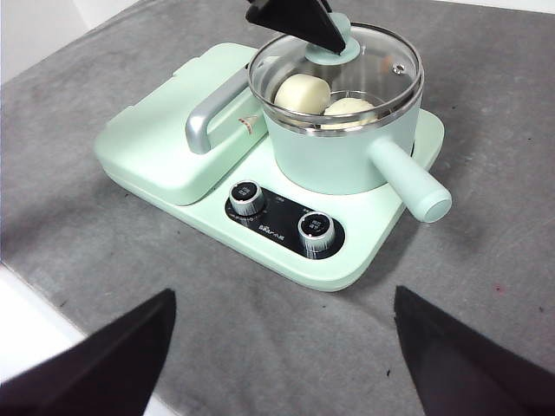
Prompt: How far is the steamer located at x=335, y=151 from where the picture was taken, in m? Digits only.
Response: 0.348

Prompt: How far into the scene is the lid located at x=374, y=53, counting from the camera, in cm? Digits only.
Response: 38.9

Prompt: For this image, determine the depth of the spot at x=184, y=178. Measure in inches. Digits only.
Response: 15.8

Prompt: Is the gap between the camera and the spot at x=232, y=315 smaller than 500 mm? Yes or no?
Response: Yes.

